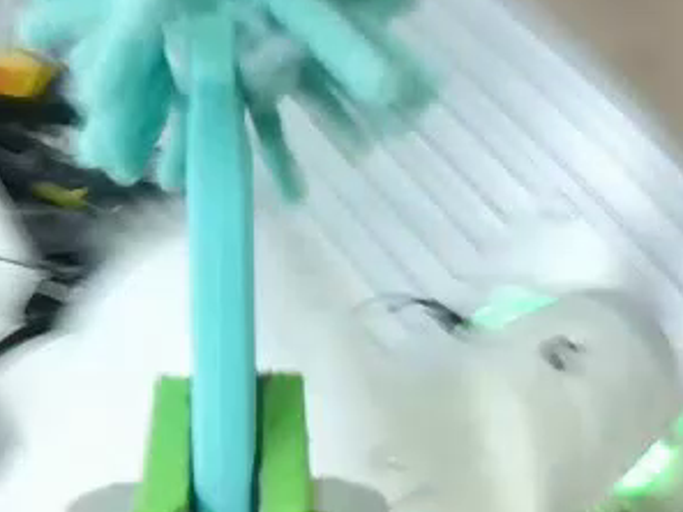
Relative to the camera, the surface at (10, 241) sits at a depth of 0.825 metres.
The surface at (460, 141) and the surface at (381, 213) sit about 0.089 metres from each other.
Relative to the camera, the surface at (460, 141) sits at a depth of 0.640 metres.
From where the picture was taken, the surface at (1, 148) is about 0.914 metres away.
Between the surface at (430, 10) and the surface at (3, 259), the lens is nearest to the surface at (430, 10).
